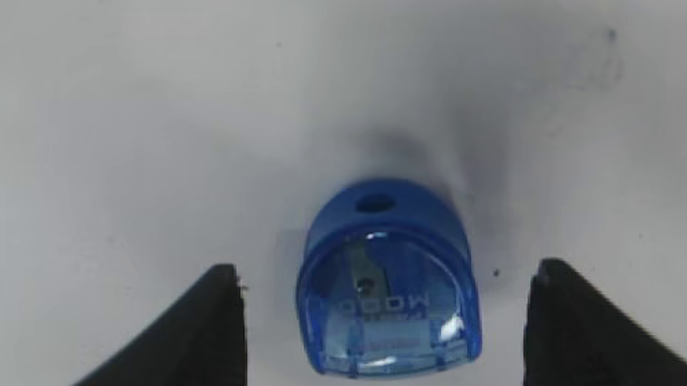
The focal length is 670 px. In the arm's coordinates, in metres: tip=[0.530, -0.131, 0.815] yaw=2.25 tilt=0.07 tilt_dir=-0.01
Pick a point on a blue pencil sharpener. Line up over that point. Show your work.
Blue pencil sharpener: pixel (388, 293)
Going straight down, the gripper lands at: (384, 256)
Gap right in the picture: about 0.001 m
Gap up in the picture: about -0.008 m
Picture right, in the arm's axes = (cos(yaw), sin(yaw)) = (cos(2.25), sin(2.25)) = (-0.628, 0.778)
Picture up, in the arm's axes = (-sin(yaw), cos(yaw)) = (-0.778, -0.628)
Move = gap right * picture right + gap up * picture up = 0.001 * (-0.628, 0.778) + (-0.008) * (-0.778, -0.628) = (0.006, 0.006) m
Target = tip + move = (0.530, -0.131) + (0.006, 0.006) = (0.536, -0.125) m
Distance to move = sqrt(0.006^2 + 0.006^2) = 0.008 m
Lined up before moving (within 0.02 m)? 0.008 < 0.02, so yes
